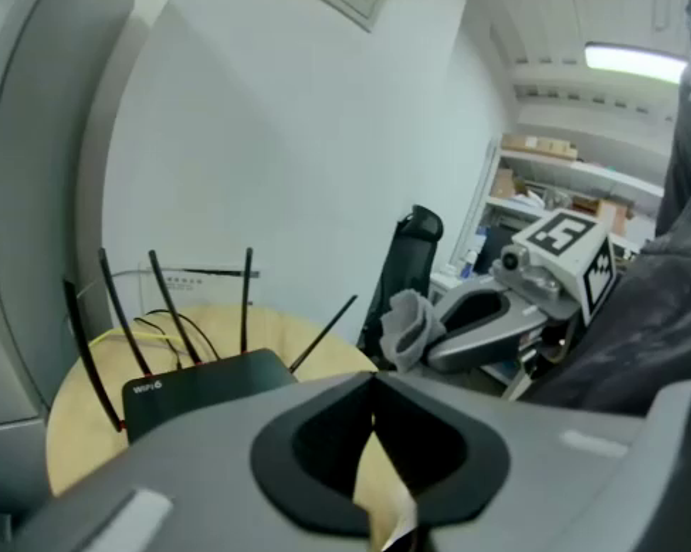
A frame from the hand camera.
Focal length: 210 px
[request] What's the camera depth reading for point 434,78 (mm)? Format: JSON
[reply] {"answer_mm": 597}
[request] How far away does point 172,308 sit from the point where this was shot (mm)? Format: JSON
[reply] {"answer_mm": 253}
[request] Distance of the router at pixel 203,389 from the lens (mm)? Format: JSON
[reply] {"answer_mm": 253}
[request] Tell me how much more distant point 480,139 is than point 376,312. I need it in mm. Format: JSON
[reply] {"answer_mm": 230}
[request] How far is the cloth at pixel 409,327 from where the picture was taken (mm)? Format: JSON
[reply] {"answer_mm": 140}
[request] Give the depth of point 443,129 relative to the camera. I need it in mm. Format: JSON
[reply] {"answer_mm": 989}
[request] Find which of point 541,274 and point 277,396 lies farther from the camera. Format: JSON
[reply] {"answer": "point 541,274"}
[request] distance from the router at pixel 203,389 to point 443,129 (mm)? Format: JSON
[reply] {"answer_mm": 1433}
